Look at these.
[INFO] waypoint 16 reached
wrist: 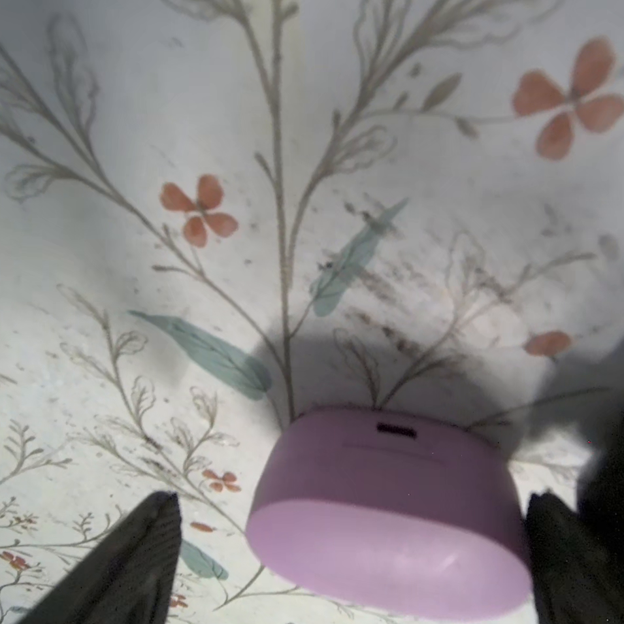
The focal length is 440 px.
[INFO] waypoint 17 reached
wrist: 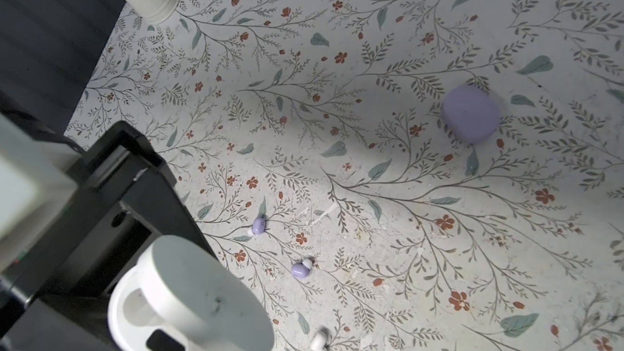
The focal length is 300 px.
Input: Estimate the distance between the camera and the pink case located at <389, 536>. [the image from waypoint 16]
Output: About 8.3 cm from the camera.
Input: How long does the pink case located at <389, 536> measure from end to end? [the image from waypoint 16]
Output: Looks like 5.4 cm.
